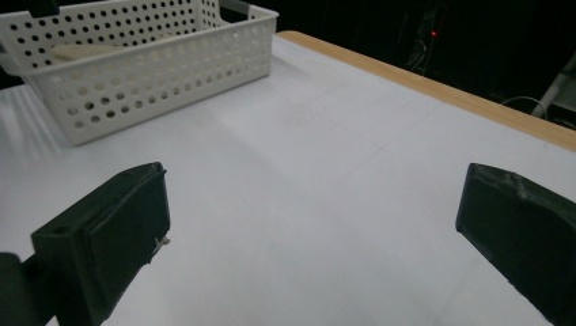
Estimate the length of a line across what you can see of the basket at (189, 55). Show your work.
True size ~ 26.9 cm
Opposite edges: (26, 81), (271, 49)
Apparent size = sqrt((271 - 26)**2 + (81 - 49)**2) = 247 px
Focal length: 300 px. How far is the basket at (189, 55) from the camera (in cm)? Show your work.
Depth = focal length * true size / apparent size = 300 * 26.9 / 247 = 32.7 cm
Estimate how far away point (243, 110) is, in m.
0.361
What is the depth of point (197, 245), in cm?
21.8
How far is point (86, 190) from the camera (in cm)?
25.5
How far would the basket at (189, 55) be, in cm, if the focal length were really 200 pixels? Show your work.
Depth = focal length * true size / apparent size = 200 * 26.9 / 247 = 21.8 cm
